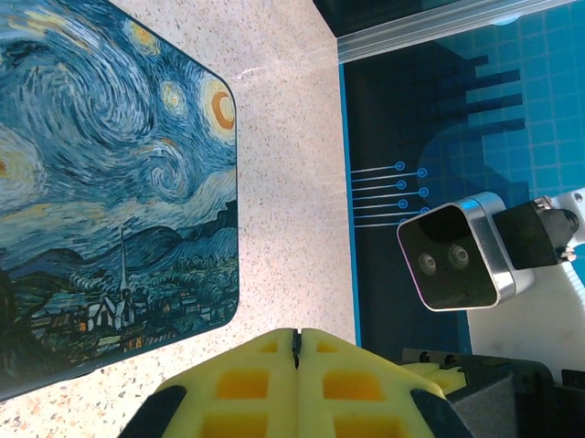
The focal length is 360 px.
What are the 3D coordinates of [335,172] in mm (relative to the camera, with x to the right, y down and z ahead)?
(74, -79, 607)

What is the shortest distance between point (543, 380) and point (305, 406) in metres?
0.098

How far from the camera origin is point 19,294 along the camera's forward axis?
95 mm

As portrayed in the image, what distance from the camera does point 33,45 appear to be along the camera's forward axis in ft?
0.337

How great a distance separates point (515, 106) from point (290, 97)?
16.25 inches

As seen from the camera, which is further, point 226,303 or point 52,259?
point 226,303

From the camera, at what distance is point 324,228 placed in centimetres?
53.3

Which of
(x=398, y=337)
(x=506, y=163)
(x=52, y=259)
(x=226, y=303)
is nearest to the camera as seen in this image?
(x=52, y=259)

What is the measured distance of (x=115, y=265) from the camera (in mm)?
122

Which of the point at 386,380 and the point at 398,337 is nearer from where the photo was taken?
the point at 386,380

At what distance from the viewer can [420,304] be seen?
0.652m

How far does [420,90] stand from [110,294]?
0.687 meters

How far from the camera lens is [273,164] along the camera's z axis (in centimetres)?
40.0

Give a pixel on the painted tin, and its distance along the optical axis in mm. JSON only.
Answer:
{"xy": [110, 182], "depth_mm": 123}

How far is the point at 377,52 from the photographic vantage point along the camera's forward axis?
69.8 cm

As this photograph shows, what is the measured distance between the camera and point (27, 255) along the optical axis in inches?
3.84

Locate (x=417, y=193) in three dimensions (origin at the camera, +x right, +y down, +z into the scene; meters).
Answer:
(0.234, -0.046, 0.666)

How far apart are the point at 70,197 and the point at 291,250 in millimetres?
323
